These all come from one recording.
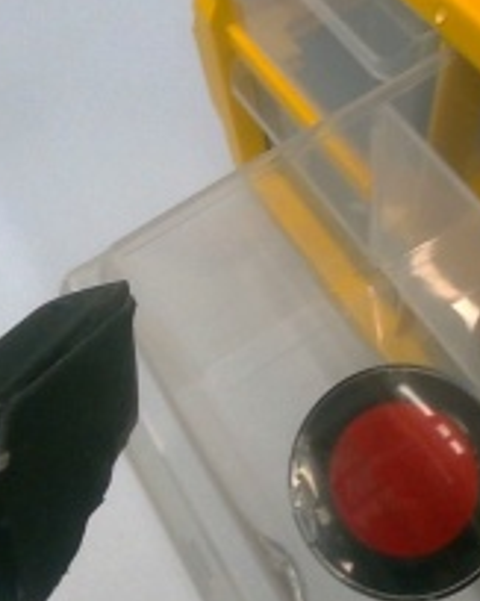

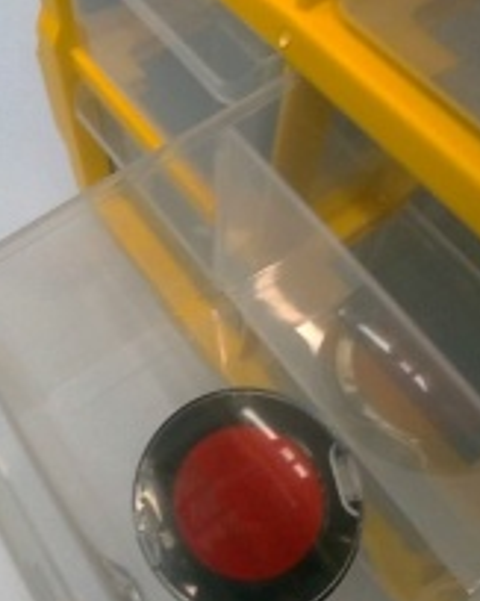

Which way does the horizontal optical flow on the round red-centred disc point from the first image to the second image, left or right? Left.
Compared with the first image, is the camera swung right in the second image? Yes.
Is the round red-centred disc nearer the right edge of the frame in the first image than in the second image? Yes.
